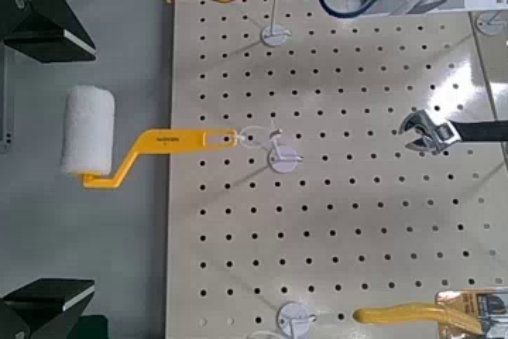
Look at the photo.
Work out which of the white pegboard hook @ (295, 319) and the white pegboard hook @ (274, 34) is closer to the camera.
The white pegboard hook @ (295, 319).

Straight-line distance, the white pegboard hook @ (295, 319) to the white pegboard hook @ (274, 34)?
13.6 in.

